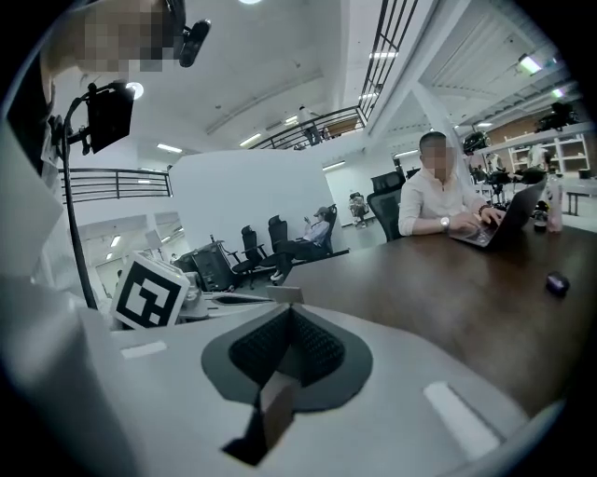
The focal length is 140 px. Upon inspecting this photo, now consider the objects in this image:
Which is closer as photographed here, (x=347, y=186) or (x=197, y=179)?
(x=197, y=179)

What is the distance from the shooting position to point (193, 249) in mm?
3237

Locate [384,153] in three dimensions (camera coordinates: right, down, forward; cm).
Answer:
(315.3, -295.7, 415.7)

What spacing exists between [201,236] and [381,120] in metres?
4.989

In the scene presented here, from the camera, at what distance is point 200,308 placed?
0.133 m

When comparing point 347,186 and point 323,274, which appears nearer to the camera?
point 323,274

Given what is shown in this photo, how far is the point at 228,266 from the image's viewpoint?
2.818 m

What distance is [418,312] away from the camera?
221mm

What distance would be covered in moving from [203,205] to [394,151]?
6581 millimetres

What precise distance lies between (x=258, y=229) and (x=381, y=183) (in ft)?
7.429

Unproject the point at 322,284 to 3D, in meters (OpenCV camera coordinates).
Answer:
(0.096, 0.184, 0.507)

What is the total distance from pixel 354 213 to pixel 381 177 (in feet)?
11.166

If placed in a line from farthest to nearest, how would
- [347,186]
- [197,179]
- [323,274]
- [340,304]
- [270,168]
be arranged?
1. [347,186]
2. [197,179]
3. [270,168]
4. [323,274]
5. [340,304]

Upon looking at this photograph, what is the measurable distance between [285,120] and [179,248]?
25.297 ft

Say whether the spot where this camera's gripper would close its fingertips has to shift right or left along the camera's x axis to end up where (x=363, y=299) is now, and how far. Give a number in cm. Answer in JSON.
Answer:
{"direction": "right", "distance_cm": 18.8}

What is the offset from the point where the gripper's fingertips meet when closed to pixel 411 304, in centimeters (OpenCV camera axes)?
(26.9, 10.4, 14.4)

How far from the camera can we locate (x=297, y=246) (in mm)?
2007

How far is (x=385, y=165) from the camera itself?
4.225 m

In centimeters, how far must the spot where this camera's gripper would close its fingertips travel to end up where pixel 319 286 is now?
42.8

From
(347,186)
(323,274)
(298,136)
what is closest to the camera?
(323,274)

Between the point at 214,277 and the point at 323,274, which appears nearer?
the point at 323,274

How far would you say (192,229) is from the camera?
3140 mm

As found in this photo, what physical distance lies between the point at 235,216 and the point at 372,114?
3.843 m

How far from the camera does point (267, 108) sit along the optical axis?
4593mm

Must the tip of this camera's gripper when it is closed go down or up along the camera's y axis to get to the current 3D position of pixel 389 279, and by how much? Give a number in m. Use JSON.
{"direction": "down", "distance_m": 0.082}

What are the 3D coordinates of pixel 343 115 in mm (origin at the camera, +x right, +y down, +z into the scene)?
(1466, -3769, 3491)

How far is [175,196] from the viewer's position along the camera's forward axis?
3.101 meters
